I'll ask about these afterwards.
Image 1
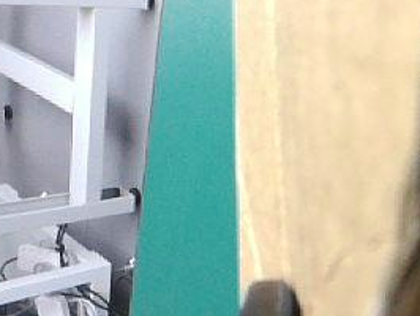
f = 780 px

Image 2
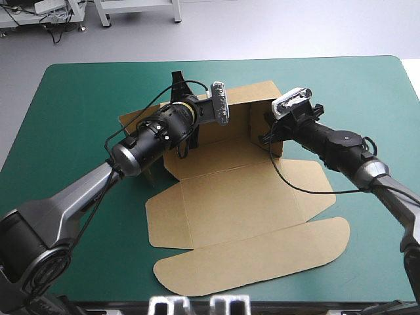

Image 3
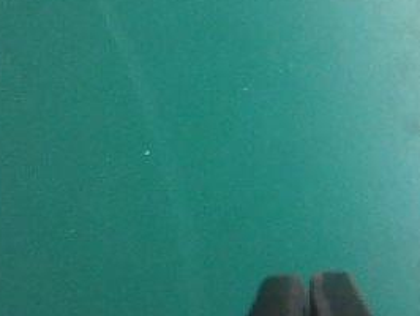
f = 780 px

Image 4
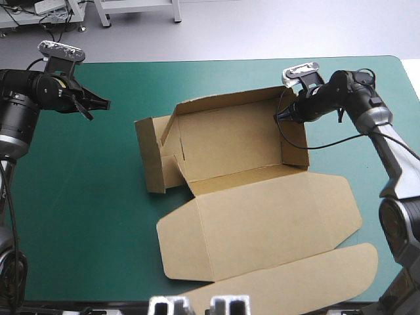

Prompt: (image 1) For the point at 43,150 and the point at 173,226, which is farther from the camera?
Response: Of the point at 43,150 and the point at 173,226, the one with the larger depth is the point at 43,150.

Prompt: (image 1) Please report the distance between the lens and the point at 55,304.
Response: The camera is separated from the point at 55,304 by 220.9 centimeters.

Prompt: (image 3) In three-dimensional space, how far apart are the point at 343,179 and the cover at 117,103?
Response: The actual distance between the point at 343,179 and the cover at 117,103 is close to 13.2 centimeters.

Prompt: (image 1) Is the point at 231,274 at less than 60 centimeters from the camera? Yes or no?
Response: Yes.

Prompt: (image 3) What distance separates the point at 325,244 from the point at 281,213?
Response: From the point at 325,244 to the point at 281,213 it is 2.7 centimeters.

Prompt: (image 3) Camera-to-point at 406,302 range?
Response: Measured from the camera, the point at 406,302 is 35.0 centimeters away.

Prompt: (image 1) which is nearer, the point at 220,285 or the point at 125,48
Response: Of the point at 220,285 and the point at 125,48, the one in front from the camera's view is the point at 220,285.

